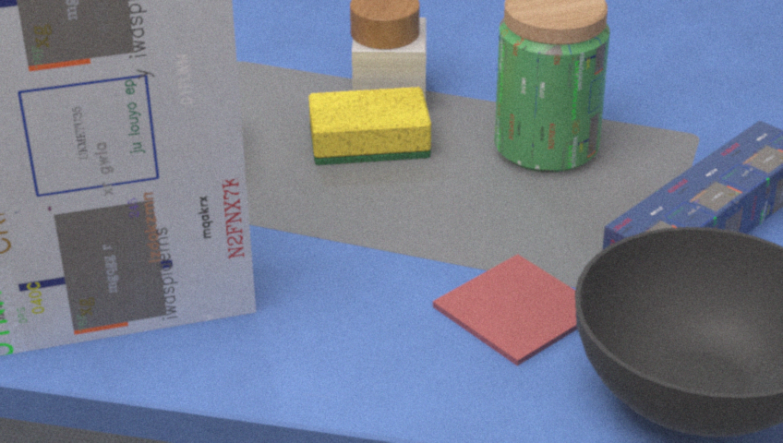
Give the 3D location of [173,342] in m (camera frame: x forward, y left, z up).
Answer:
(0.886, 0.135, -0.075)

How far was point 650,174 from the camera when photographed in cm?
103.7

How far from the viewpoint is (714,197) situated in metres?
0.94

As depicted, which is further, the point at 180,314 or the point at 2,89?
the point at 180,314

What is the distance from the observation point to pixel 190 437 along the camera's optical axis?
2.784 ft

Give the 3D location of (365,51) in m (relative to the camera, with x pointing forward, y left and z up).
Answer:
(1.077, 0.020, 0.128)

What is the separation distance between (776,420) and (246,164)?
44.5cm

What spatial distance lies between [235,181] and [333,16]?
1.401ft

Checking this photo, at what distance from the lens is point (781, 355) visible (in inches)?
33.52

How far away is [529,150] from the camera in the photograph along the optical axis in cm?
102.7

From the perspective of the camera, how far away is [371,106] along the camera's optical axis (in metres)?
1.06

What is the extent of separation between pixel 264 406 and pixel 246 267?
3.74 inches

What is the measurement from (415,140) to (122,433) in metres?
0.32

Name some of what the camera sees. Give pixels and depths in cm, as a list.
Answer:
- jar (551, 82): 99.1 cm
- bowl (688, 328): 88.1 cm

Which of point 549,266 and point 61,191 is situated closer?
point 61,191

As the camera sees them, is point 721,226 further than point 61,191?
Yes

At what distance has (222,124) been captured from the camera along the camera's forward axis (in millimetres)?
826

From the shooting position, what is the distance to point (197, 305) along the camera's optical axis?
894 mm
